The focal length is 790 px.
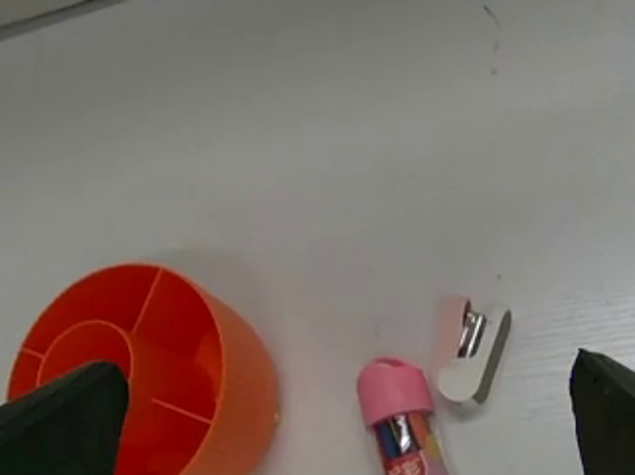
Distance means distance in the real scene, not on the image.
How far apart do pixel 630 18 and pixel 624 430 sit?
1.568 ft

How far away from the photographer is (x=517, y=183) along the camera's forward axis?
1.670 ft

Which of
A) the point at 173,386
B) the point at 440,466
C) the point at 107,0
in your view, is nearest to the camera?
the point at 440,466

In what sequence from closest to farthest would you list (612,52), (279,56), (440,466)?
(440,466)
(612,52)
(279,56)

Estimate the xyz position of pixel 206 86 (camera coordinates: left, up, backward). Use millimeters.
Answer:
(88, 121, -640)

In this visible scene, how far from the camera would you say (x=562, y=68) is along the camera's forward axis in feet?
1.736

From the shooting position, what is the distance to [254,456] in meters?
0.464

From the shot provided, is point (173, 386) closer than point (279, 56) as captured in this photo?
Yes

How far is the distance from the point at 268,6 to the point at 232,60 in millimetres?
54

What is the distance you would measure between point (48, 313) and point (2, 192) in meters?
0.228

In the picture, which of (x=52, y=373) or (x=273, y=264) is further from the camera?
(x=273, y=264)

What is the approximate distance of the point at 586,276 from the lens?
46.9 centimetres

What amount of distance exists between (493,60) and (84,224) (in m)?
0.338

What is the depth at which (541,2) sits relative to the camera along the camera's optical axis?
21.87 inches

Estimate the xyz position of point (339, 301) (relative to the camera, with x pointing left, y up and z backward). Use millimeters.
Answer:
(-15, -43, -523)

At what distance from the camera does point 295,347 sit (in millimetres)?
522

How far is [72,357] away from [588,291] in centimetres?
30.6

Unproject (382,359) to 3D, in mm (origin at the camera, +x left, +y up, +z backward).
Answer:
(-40, -74, -472)

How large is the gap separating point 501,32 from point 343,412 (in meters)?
0.290

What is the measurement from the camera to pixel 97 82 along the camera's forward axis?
686 mm

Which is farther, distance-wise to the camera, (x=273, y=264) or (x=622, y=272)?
(x=273, y=264)

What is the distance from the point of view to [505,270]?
49.0 cm

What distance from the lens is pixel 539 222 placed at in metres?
0.493
